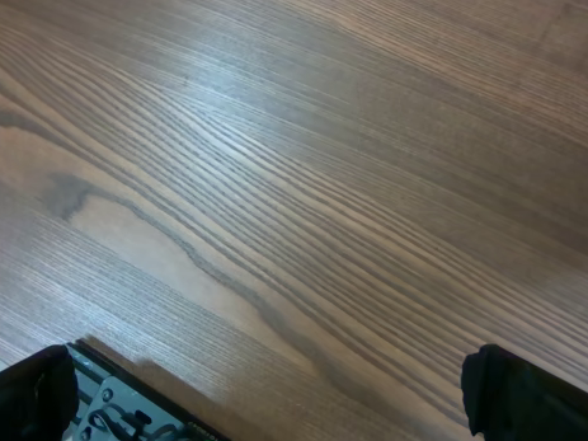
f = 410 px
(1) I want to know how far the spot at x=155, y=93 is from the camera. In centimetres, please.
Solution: Around 37.3 centimetres.
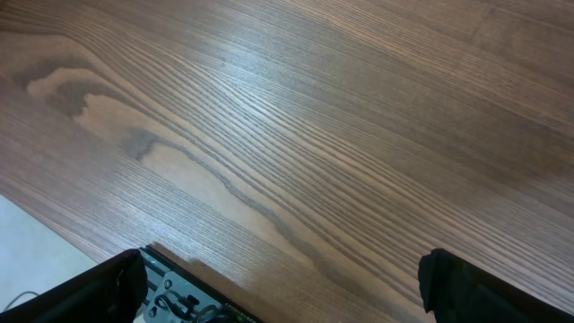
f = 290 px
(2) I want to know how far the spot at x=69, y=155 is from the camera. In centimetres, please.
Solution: Around 40.2 centimetres.
